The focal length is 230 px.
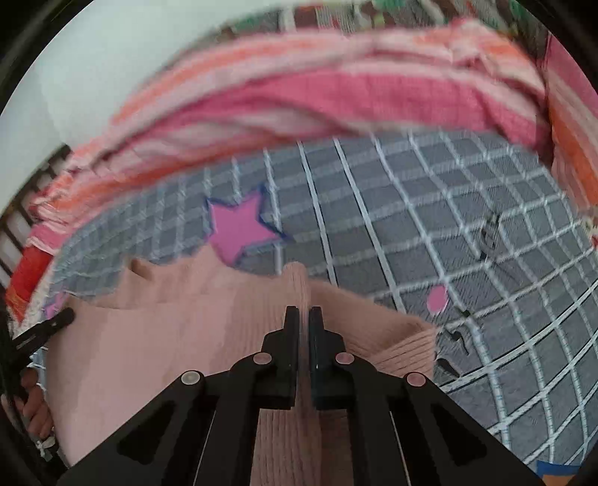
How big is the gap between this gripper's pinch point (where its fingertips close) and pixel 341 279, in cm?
5.2

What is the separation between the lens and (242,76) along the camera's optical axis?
9.28 inches

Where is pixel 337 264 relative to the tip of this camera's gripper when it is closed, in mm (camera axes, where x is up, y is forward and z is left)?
(29, 51, -26)

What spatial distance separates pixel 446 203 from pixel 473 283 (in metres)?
0.083

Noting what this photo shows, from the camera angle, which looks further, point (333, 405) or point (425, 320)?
point (425, 320)

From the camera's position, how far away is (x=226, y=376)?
2.83 inches

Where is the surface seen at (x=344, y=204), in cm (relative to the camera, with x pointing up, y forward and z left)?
(4.9, 21.9, -4.0)

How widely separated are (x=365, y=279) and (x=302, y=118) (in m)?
0.225

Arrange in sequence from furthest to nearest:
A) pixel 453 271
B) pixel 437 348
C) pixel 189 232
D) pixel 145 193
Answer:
pixel 145 193 > pixel 189 232 > pixel 453 271 > pixel 437 348

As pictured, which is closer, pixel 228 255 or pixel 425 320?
pixel 425 320

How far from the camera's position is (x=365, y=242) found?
18.8 cm

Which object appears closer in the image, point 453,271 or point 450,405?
point 450,405

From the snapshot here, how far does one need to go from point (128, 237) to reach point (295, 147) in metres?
0.292

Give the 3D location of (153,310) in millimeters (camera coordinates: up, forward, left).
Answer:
(-51, 177, 139)

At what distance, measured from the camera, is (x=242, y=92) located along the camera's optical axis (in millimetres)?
248

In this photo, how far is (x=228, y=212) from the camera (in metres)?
0.255

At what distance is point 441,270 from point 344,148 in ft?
0.572

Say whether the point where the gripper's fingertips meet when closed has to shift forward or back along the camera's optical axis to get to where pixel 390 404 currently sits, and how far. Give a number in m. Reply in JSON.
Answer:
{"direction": "back", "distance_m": 0.067}

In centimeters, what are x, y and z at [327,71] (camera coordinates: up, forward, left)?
(23.2, 22.4, -3.2)

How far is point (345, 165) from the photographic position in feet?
0.783

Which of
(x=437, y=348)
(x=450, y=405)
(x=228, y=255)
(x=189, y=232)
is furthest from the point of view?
(x=189, y=232)

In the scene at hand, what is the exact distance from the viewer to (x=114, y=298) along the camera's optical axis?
0.204 meters

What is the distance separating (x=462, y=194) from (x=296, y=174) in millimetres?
181

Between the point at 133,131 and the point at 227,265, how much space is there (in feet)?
1.104

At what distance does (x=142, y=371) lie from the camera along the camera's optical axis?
14.4cm

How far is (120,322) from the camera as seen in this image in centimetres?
17.8

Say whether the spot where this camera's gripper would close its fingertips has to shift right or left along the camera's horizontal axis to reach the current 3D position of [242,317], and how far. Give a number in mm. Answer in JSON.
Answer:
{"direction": "left", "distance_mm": 41}
